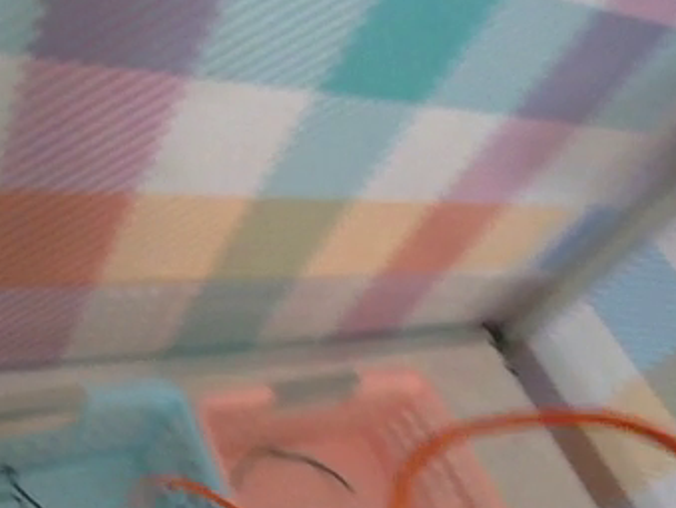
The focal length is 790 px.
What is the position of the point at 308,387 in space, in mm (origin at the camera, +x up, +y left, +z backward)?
(-95, 22, -556)

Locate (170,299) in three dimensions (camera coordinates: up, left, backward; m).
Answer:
(-0.034, 0.125, -0.573)

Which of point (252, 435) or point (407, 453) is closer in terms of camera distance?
point (252, 435)

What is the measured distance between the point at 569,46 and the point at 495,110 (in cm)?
5.9

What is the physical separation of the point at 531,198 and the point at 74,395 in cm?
43.2

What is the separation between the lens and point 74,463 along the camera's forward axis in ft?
1.621

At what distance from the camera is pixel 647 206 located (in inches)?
30.86

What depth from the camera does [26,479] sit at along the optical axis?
47.0 cm

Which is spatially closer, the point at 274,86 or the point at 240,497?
the point at 274,86

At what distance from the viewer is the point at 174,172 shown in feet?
1.533

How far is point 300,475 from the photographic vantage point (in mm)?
594

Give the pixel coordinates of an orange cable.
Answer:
(601, 423)

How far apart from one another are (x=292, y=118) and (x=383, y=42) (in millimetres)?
67

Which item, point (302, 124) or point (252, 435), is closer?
point (302, 124)

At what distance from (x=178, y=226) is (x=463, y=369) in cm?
38.8

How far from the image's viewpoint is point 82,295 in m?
0.518

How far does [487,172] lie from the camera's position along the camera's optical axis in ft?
2.095

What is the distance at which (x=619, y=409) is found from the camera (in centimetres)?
82.5
